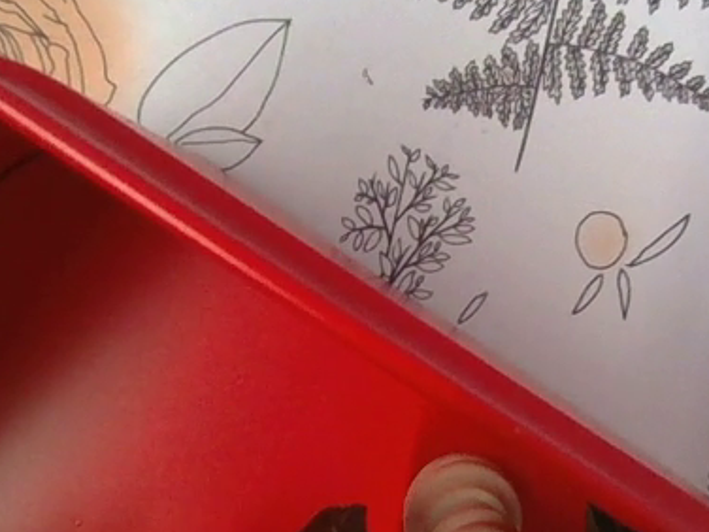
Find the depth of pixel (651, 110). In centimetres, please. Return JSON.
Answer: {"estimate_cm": 11.5}
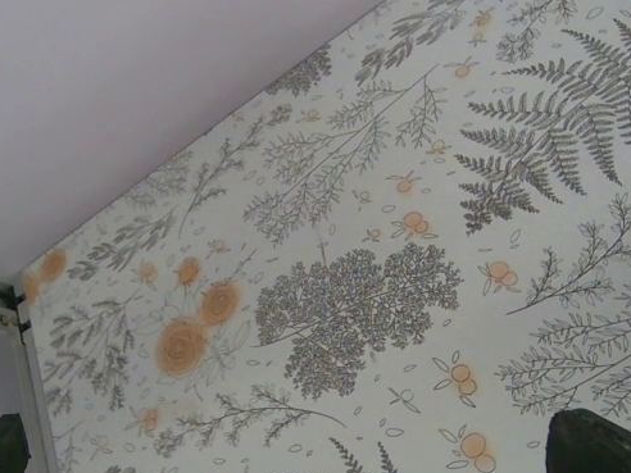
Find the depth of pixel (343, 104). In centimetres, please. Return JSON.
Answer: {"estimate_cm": 40.2}
